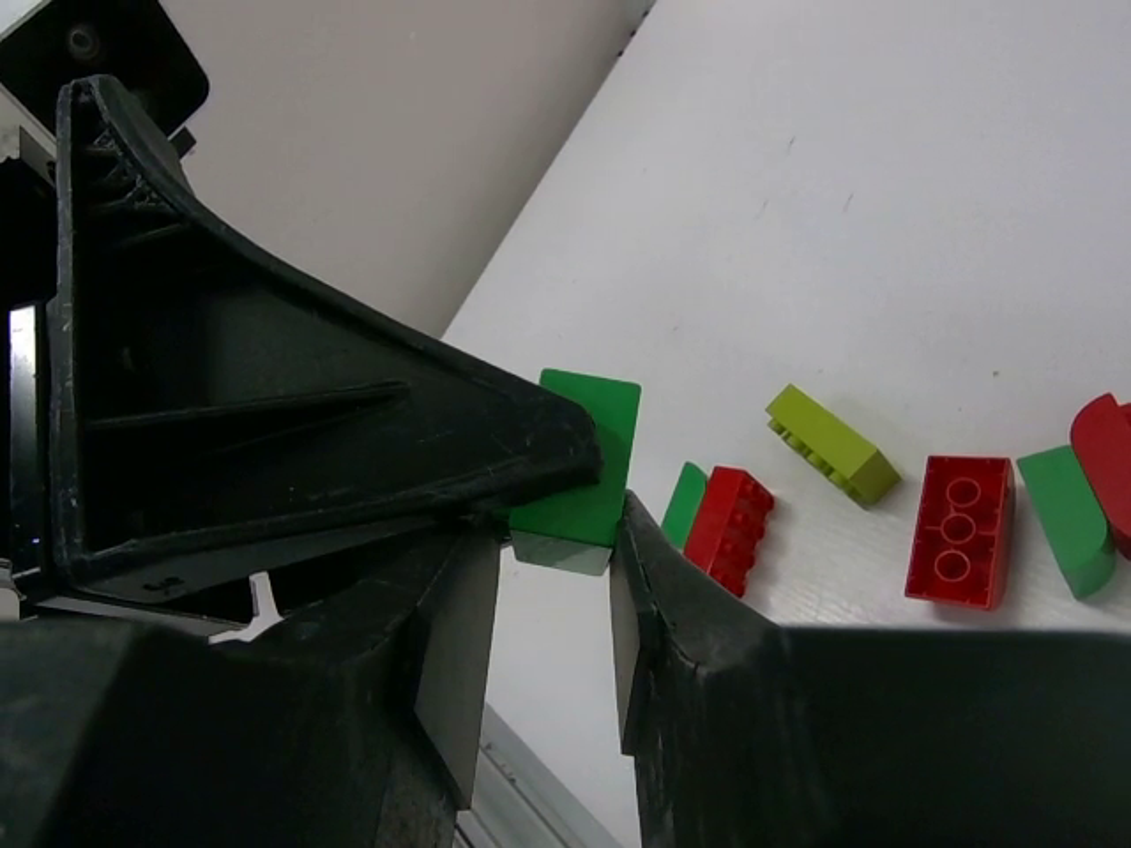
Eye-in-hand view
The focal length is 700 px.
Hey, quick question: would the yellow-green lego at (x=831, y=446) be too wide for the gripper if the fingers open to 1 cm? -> yes
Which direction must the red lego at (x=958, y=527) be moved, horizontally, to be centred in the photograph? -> left
